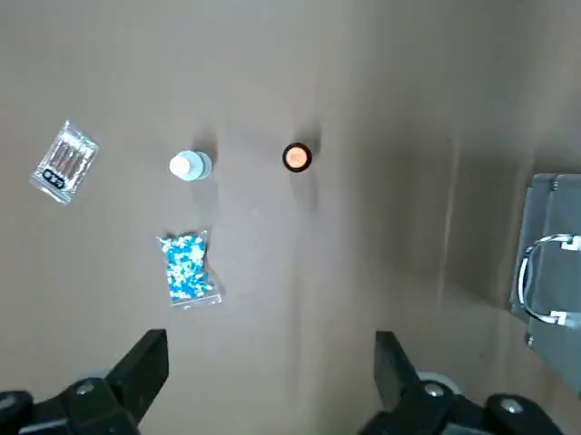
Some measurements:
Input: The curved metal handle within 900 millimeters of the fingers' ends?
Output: yes
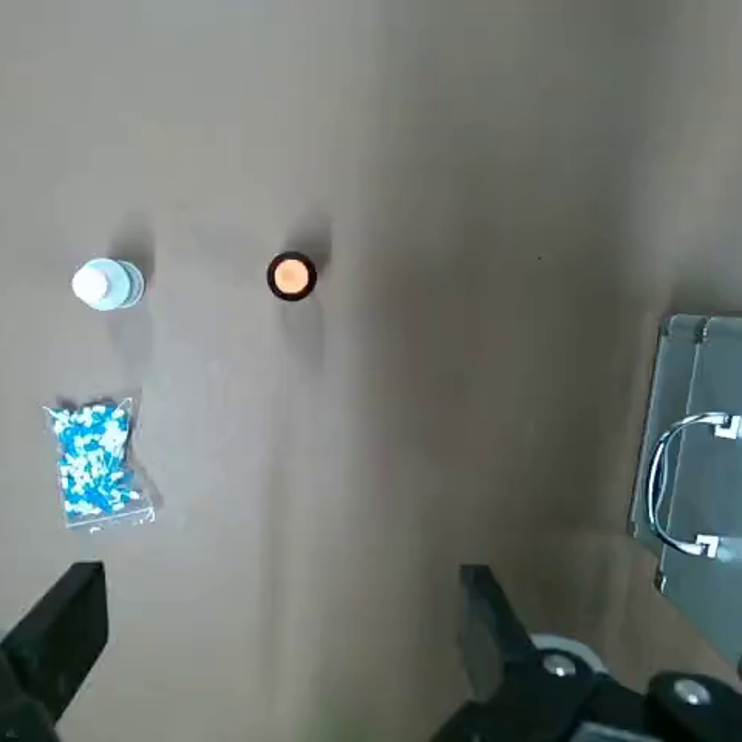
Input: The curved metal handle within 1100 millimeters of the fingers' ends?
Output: yes
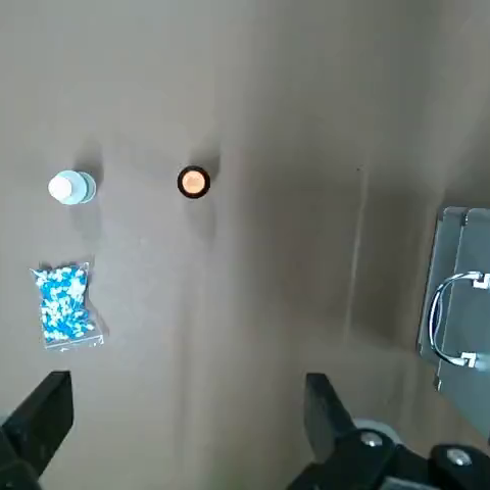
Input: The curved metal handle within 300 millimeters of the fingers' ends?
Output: no
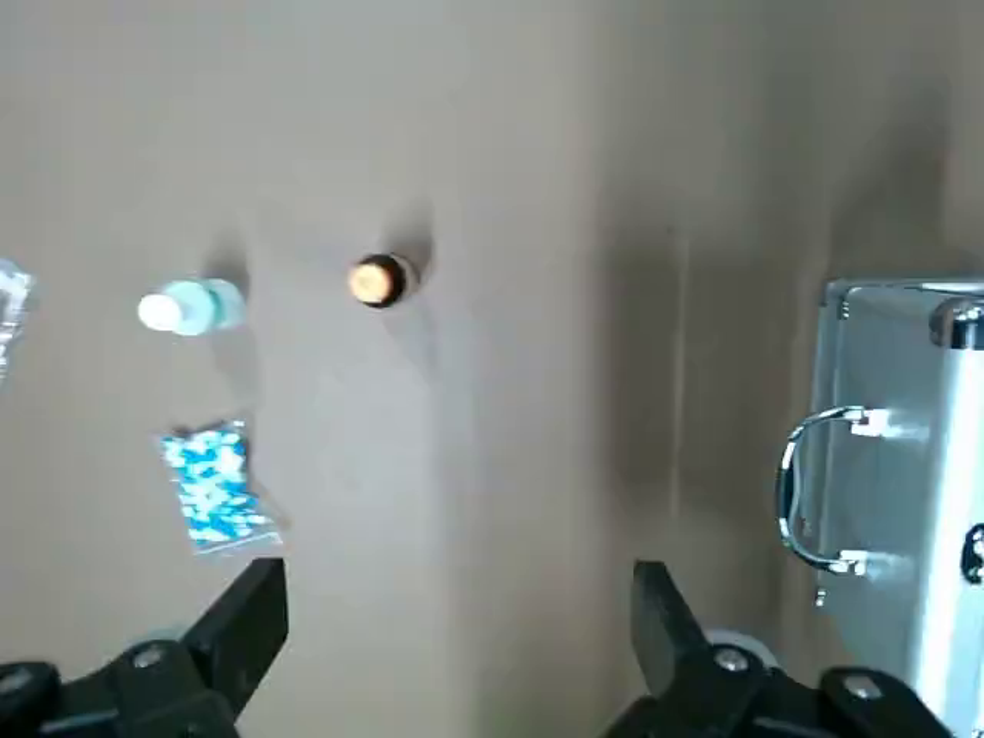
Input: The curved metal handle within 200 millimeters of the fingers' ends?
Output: no
